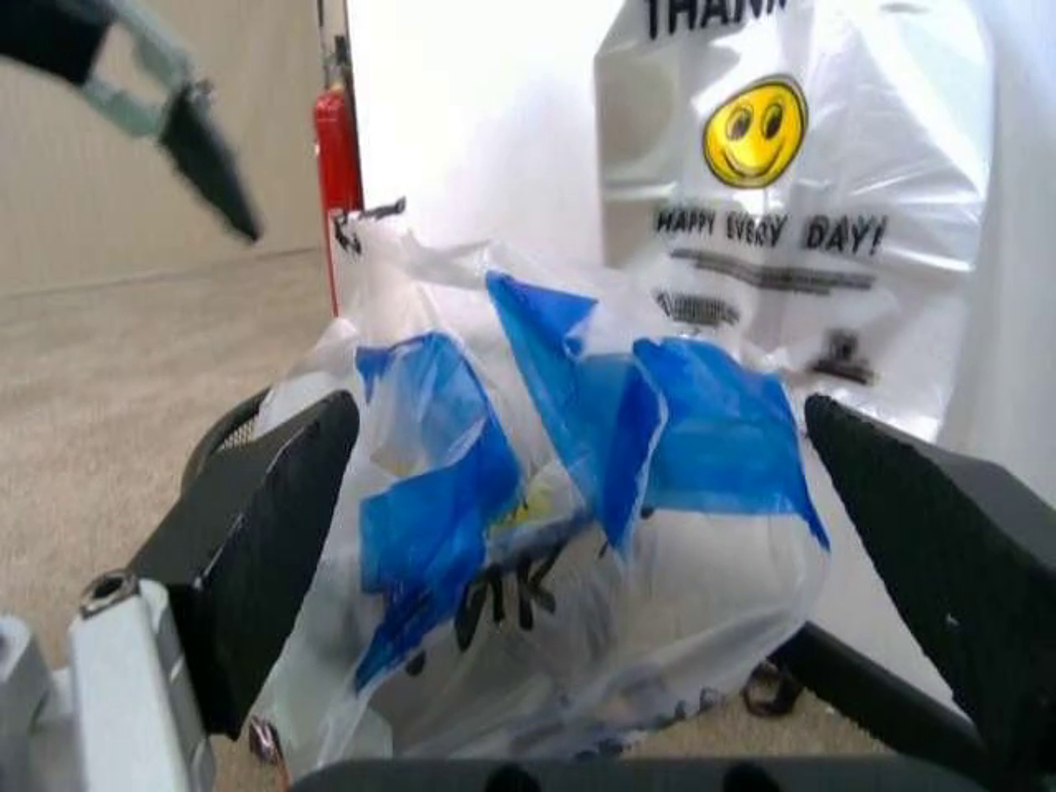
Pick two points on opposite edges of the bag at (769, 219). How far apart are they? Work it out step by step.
Real span ≈ 30.3 cm
Endpoints: (604, 219), (982, 219)
Span in pixels = 982 - 604 = 378 px
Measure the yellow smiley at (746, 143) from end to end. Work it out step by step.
Real span ≈ 8.9 cm
Endpoints: (711, 170), (804, 101)
Span in pixels = √((804 - 711)² + (170 - 101)²) = 116 px
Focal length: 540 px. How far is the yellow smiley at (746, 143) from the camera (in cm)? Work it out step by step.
Depth = focal length · real span / span in pixels = 540 · 8.9 / 116 = 41.4 cm
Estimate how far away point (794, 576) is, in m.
0.23
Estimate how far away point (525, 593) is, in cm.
20.5
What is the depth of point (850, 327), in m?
0.37
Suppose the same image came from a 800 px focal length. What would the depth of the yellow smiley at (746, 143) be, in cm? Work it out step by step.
Depth = focal length · real span / span in pixels = 800 · 8.9 / 116 = 61.4 cm
